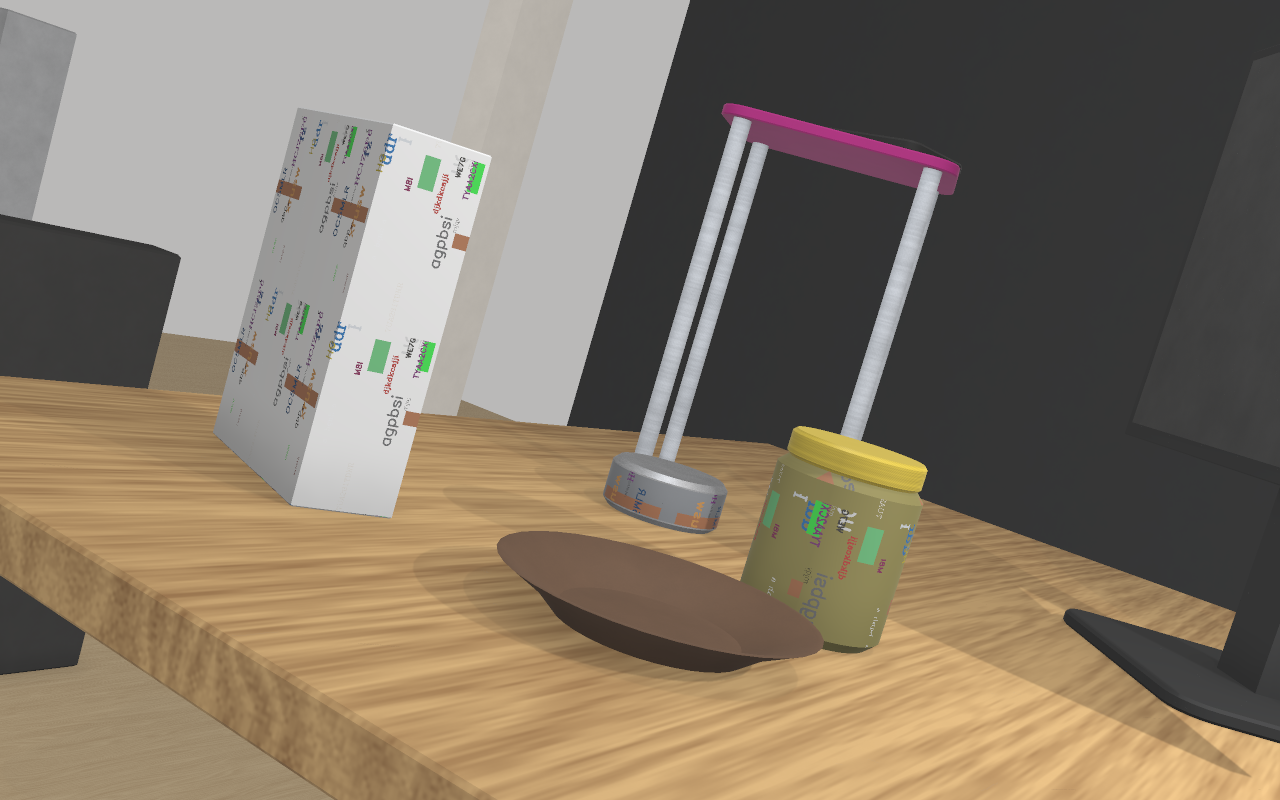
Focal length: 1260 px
(1) how far is the point at column 1058, row 98 from the can at column 664, row 493 in real life
Solution: 341.5 centimetres
(2) If you measured straight from the jar at column 836, row 534 to the point at column 283, row 372 with a ruler, what would you get?
Solution: 30.6 centimetres
(3) Depth of the can at column 664, row 493 from the viewer?
Solution: 86.0 centimetres
(4) Compute the depth of the point at column 865, row 615 in camera coordinates.
Solution: 66.5 centimetres
(5) Find the distance between the jar at column 836, row 534 and the camera.
Solution: 65.5 centimetres
